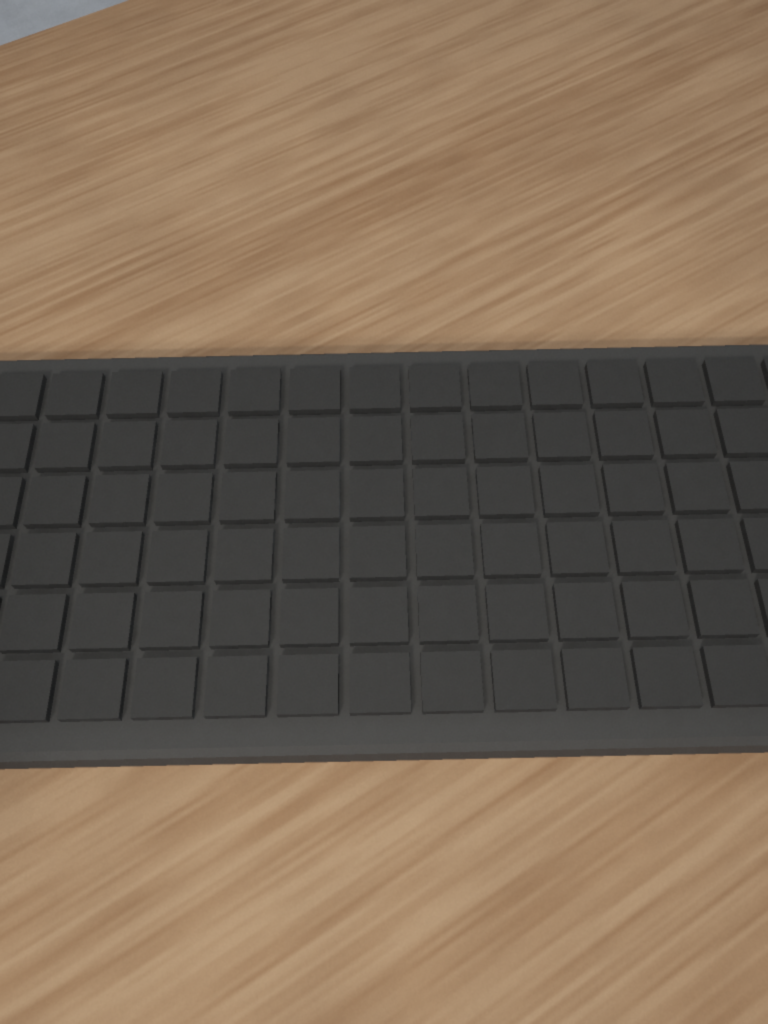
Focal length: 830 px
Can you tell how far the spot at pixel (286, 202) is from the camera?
0.325 m
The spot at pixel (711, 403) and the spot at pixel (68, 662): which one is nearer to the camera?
the spot at pixel (68, 662)
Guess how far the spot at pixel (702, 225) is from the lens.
0.318 m
